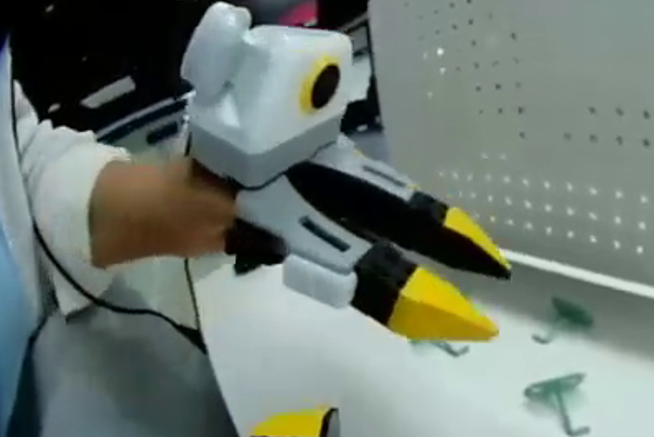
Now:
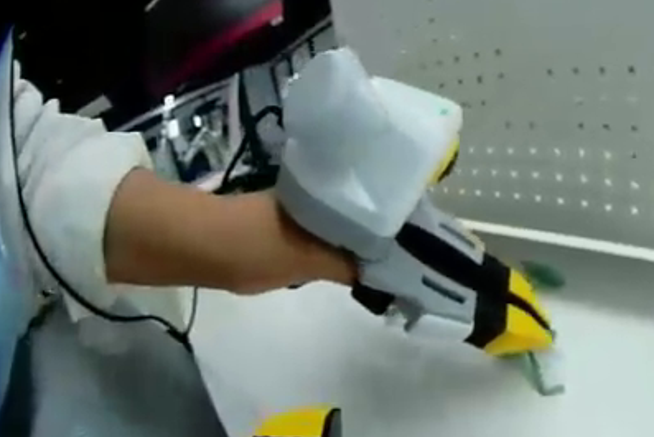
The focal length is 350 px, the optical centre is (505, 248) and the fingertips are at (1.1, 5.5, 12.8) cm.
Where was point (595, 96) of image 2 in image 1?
[625, 136]
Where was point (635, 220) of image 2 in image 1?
out of view
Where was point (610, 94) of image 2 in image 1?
[638, 136]
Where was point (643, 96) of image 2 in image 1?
out of view
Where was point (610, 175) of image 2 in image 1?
[643, 218]
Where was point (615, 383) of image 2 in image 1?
[637, 426]
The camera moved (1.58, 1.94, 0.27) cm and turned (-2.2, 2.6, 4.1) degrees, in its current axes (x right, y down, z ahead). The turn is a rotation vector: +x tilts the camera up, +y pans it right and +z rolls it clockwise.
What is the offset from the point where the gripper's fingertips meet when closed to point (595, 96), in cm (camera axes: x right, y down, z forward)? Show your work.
In image 1: (625, 136)
Lens distortion: too large to triangulate
Depth ≈ 27.7 cm
Right of the camera ≈ 7.9 cm
Down from the camera ≈ -13.3 cm
From the fingertips = (right, down, depth) - fingertips = (7.9, -13.3, 27.7) - (1.1, 5.5, 12.8) = (6.8, -18.8, 14.9) cm
Between the fingers? no
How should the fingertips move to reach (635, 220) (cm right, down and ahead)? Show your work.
In image 1: out of view, so can't triangulate
Depth ≈ 31.6 cm
Right of the camera ≈ 12.3 cm
Down from the camera ≈ -2.7 cm
From the fingertips = (right, down, depth) - fingertips = (12.3, -2.7, 31.6) - (1.1, 5.5, 12.8) = (11.2, -8.2, 18.8) cm
Between the fingers? no
